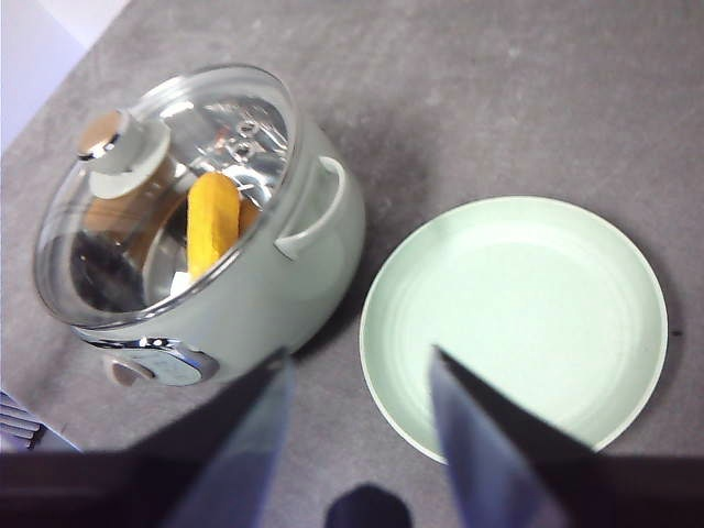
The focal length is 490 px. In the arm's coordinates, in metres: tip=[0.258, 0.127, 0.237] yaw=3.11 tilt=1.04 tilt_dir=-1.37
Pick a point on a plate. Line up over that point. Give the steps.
Plate: at (517, 320)
Where the gripper would land: (487, 508)
Gap right in the image ≈ 0.039 m
Gap up in the image ≈ 0.115 m
Image right, in the arm's axes = (cos(yaw), sin(yaw)) = (cos(3.11), sin(3.11)) = (-1.000, 0.032)
Image up, in the arm's axes = (-sin(yaw), cos(yaw)) = (-0.032, -1.000)
Move = gap right * image right + gap up * image up = 0.039 * (-1.000, 0.032) + 0.115 * (-0.032, -1.000) = (-0.043, -0.114) m
Goal = tip + move = (0.258, 0.127) + (-0.043, -0.114) = (0.215, 0.013) m
Length of the move = sqrt((-0.043)^2 + (-0.114)^2) = 0.122 m
Lined up before the move (within 0.02 m)? 0.122 >= 0.02, so no
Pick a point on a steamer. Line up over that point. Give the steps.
Steamer: at (296, 275)
Where the gripper would land: (487, 508)
Gap right in the image ≈ -0.099 m
Gap up in the image ≈ 0.138 m
Image right, in the arm's axes = (cos(yaw), sin(yaw)) = (cos(3.11), sin(3.11)) = (-1.000, 0.032)
Image up, in the arm's axes = (-sin(yaw), cos(yaw)) = (-0.032, -1.000)
Move = gap right * image right + gap up * image up = -0.099 * (-1.000, 0.032) + 0.138 * (-0.032, -1.000) = (0.095, -0.141) m
Goal = tip + move = (0.258, 0.127) + (0.095, -0.141) = (0.353, -0.014) m
Length of the move = sqrt(0.095^2 + (-0.141)^2) = 0.170 m
Lined up before the move (within 0.02 m)? 0.170 >= 0.02, so no
